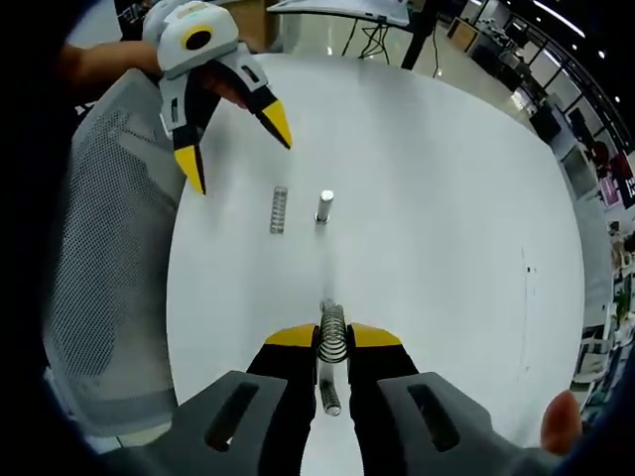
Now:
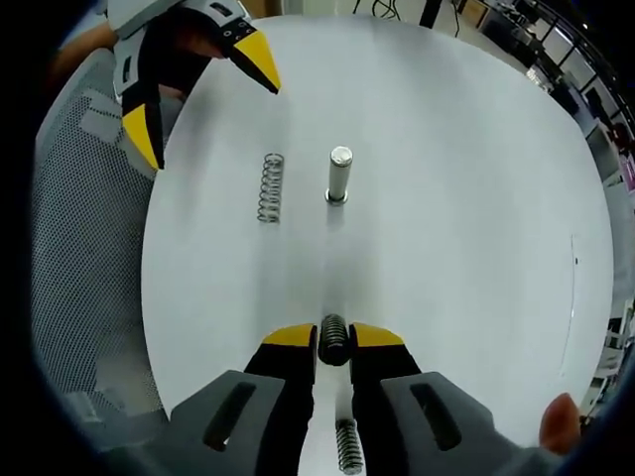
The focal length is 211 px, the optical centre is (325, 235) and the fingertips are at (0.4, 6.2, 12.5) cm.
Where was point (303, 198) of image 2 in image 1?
[300, 218]
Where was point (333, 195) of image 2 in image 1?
[320, 217]
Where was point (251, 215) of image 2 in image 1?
[264, 229]
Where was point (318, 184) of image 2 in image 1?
[310, 208]
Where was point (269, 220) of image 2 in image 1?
[277, 231]
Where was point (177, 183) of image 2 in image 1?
[202, 203]
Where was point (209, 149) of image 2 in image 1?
[229, 178]
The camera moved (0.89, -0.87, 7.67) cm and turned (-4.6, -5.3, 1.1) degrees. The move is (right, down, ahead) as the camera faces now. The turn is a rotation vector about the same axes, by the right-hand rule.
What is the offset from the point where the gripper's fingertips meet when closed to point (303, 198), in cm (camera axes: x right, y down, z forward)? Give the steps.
Same point in image 1: (300, 218)
Lens distortion: small
Without the rotation = (300, 218) rotated by (4.6, 5.3, -1.1) degrees = (319, 201)
Parallax in x = 319 - 303 = 16 px
Pixels from centre = 319 - 325 = -6 px
Depth = (focal length * move right - pixels from centre * move ahead) / parallax = (211 * 0.89 - (-6) * 7.67) / 16 = (187.79 - (-46.02)) / 16 = 233.81 / 16 = 14.6 cm
Right of the camera = (x - centre x) * depth / focal length = (303 - 325) * 14.6 / 211 = -1.5 cm
Down from the camera = (y - centre y) * depth / focal length = (198 - 235) * 14.6 / 211 = -2.6 cm
Offset = (right, down, depth) - fingertips = (-1.5, -2.6, 14.6) - (0.4, 6.2, 12.5) = (-1.9, -8.8, 2.1) cm
Between the fingers? no
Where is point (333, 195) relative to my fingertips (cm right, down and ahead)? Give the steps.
Same point in image 1: (320, 217)
Lens distortion: small
Without the rotation = (320, 217) rotated by (4.6, 5.3, -1.1) degrees = (339, 200)
Parallax in x = 339 - 333 = 6 px, too small to triangulate
Depth by eye: about 14.2 cm
Right of the camera = (x - centre x) * depth / focal length = (333 - 325) * 14.2 / 211 = 0.5 cm
Down from the camera = (y - centre y) * depth / focal length = (195 - 235) * 14.2 / 211 = -2.7 cm
Offset = (right, down, depth) - fingertips = (0.5, -2.7, 14.2) - (0.4, 6.2, 12.5) = (0.1, -8.9, 1.7) cm
Between the fingers? no
